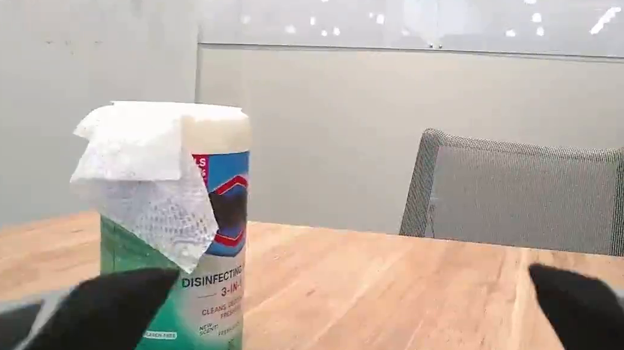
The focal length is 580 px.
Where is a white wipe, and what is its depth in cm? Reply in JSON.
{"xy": [136, 171], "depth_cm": 36.3}
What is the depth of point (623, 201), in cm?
103.0
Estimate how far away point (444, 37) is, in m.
2.733
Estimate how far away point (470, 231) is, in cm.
117.5
